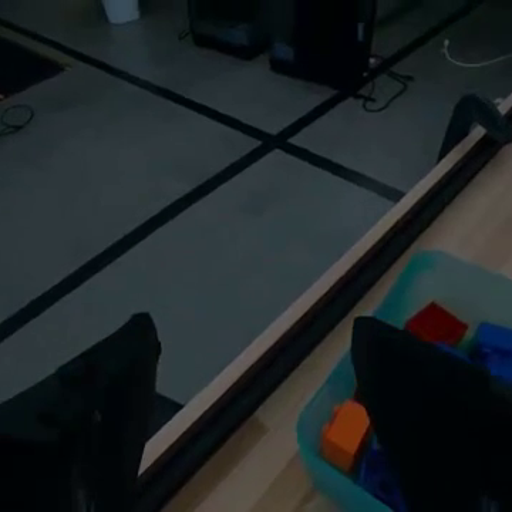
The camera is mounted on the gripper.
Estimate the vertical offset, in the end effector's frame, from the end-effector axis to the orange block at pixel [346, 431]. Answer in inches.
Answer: The up/down offset of the orange block at pixel [346, 431] from the tool axis, in the gripper frame, is 5.6 inches down.
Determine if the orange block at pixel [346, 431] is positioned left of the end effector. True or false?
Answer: False.
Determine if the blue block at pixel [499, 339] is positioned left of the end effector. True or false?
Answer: False.
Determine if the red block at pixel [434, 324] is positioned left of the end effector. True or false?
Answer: False.
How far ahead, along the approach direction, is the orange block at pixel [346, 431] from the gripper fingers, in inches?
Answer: 5.4 inches along the approach axis.
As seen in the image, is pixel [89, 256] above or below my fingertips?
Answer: Pixel [89, 256] appears above the fingertips in the image.
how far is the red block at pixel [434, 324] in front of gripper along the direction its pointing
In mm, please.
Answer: The red block at pixel [434, 324] is 207 millimeters ahead.
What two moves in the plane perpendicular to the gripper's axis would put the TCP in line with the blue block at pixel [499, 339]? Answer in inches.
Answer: The sideways and vertical offset from the gripper's axis to the blue block at pixel [499, 339] is 7.2 inches right and 4.1 inches down.
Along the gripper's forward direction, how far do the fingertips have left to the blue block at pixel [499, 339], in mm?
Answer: About 182 millimeters.
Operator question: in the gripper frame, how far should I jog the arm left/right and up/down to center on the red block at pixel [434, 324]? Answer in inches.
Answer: Aligning the claw with the red block at pixel [434, 324] in the gripper's frame takes 5.8 inches right and 4.2 inches down.
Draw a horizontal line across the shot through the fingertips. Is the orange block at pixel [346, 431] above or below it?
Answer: The orange block at pixel [346, 431] appears below the fingertips in the shot.
